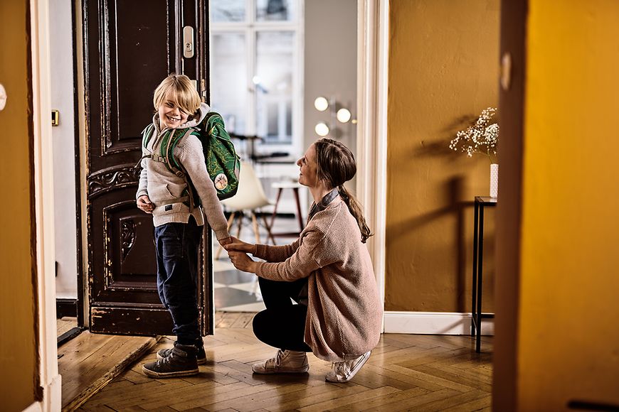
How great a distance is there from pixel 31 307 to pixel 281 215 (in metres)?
6.80

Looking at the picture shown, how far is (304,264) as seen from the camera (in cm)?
258

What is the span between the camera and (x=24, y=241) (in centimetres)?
211

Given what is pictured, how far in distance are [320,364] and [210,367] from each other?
509mm

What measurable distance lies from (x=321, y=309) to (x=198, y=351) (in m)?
0.69

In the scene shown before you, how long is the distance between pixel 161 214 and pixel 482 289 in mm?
1800

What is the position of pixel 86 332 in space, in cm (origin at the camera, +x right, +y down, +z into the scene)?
(-121, 69, 346)

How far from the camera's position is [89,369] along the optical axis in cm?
284

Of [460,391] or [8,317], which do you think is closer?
[8,317]

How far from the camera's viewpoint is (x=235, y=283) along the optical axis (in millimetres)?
4926

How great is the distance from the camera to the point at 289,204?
895cm

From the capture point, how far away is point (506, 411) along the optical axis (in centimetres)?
150

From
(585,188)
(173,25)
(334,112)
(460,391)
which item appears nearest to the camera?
(585,188)

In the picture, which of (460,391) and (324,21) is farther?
(324,21)

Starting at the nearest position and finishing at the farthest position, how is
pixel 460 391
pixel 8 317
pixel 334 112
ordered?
1. pixel 8 317
2. pixel 460 391
3. pixel 334 112

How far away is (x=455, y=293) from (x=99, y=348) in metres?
1.91

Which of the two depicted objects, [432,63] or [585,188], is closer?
[585,188]

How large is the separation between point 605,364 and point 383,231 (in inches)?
82.7

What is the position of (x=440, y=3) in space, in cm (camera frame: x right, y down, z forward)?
(70, -108, 342)

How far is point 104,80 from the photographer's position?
333cm

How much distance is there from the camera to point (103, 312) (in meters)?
3.41

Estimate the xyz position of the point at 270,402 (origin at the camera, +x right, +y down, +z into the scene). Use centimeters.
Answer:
(-15, 77, 251)

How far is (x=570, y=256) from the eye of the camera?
4.72 ft
